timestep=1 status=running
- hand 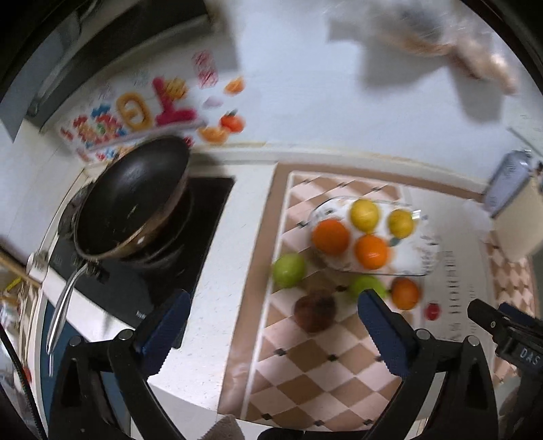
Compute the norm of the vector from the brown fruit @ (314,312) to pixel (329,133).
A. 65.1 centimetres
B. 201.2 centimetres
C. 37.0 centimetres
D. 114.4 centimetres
C.
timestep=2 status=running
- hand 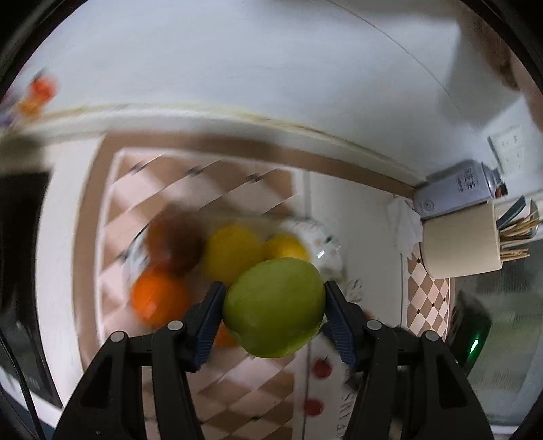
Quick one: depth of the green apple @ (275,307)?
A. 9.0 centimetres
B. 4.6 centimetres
A.
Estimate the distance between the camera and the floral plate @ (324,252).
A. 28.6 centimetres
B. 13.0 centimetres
A.
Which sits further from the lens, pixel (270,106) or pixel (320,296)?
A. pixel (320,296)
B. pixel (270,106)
B.
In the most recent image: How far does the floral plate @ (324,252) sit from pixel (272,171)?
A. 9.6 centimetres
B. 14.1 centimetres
B.
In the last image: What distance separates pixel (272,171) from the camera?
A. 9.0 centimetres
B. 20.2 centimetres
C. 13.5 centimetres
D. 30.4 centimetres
D.
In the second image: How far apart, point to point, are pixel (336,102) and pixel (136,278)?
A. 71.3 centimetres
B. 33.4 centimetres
B.
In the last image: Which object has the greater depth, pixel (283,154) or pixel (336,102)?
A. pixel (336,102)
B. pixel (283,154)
B.
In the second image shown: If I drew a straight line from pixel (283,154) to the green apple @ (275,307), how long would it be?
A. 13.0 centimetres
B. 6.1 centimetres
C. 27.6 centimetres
C.
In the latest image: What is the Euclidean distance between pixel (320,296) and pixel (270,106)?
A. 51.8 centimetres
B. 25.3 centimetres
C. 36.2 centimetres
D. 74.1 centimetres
B.
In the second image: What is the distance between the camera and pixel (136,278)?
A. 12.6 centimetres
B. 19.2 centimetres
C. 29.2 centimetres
B.
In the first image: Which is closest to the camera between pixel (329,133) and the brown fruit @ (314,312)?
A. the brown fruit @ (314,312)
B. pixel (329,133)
A.
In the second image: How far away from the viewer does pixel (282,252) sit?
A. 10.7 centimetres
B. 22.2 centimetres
B.
